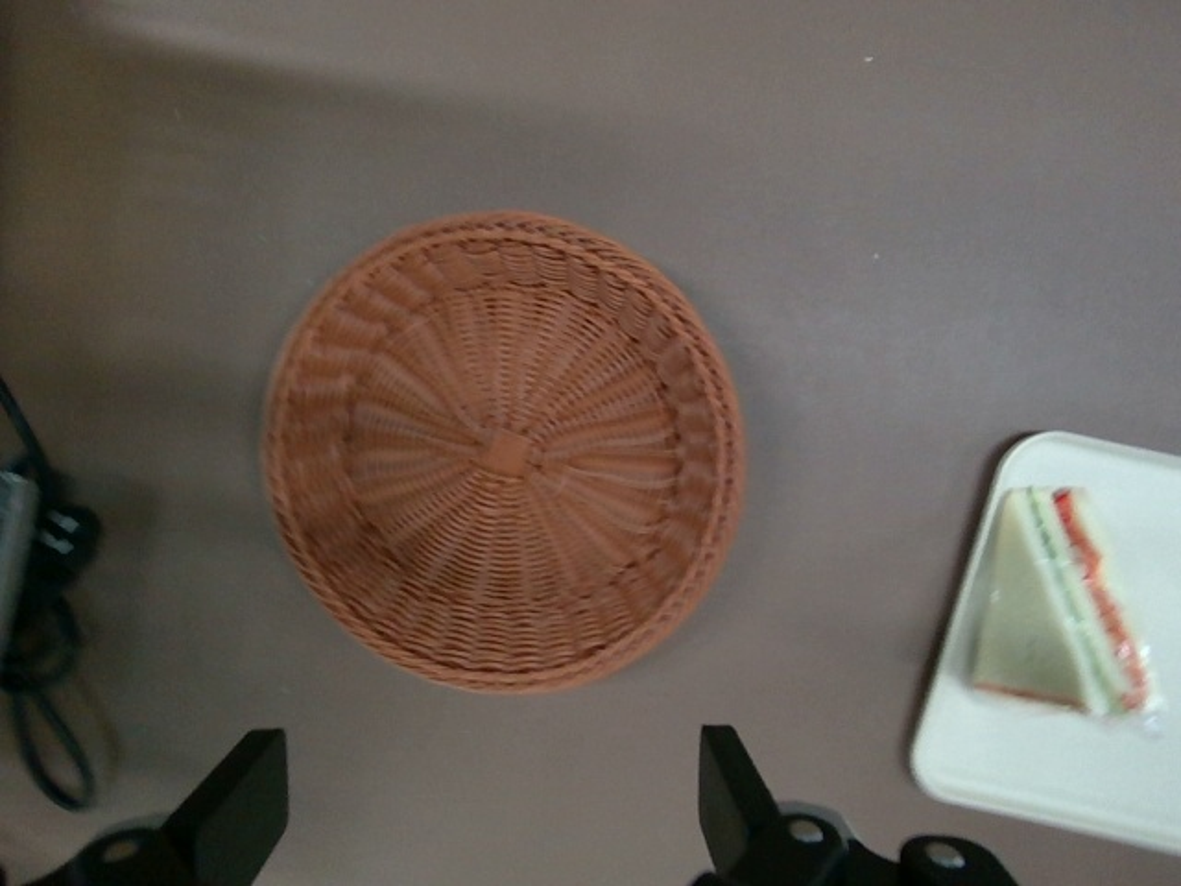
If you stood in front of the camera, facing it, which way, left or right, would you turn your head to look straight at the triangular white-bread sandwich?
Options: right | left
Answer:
left
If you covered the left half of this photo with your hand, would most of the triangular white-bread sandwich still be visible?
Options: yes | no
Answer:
yes
